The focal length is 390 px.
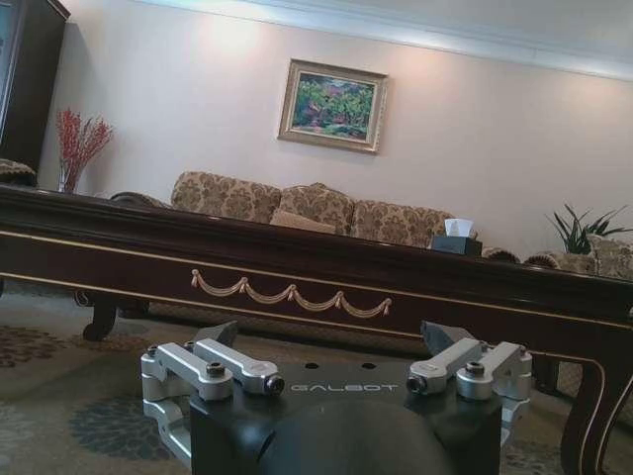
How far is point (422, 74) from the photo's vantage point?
322.4 cm

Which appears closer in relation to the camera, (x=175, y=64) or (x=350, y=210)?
(x=350, y=210)

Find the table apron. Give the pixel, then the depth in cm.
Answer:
(297, 288), 89.0 cm

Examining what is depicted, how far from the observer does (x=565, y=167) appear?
10.494 ft

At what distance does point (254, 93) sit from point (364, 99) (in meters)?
0.905

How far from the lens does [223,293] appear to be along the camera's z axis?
2.908 ft

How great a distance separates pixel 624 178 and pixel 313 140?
263.2 cm

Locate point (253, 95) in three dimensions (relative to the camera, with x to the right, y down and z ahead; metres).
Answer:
(-0.472, -1.192, 3.175)

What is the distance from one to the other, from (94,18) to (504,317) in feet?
12.401

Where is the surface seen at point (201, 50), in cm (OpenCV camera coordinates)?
(-91.0, -157.1, 318.6)

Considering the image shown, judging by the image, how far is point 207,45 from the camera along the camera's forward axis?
10.469 feet

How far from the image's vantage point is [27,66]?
2806 millimetres

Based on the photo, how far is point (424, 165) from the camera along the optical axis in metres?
3.176

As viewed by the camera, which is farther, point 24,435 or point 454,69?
point 454,69

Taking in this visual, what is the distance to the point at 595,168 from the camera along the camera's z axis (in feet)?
10.511

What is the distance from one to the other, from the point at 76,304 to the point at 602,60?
4.420m

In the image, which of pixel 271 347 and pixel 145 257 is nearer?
pixel 145 257

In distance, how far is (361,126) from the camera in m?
3.174
